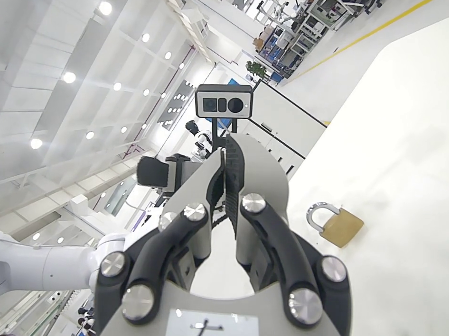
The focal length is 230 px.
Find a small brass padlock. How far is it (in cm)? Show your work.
Position in the image: (342, 231)
Opposite edges: (323, 237), (341, 207)
Apparent span = √((341 - 323)² + (237 - 207)²) = 35 px
Actual span ≈ 4.4 cm
Distance from the camera = focal length × actual span / apparent span = 230 × 4.4 / 35 = 28.9 cm
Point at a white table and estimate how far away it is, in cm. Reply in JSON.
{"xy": [427, 137], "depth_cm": 24.7}
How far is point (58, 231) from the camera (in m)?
4.763
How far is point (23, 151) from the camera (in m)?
3.682
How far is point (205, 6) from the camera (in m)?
4.465
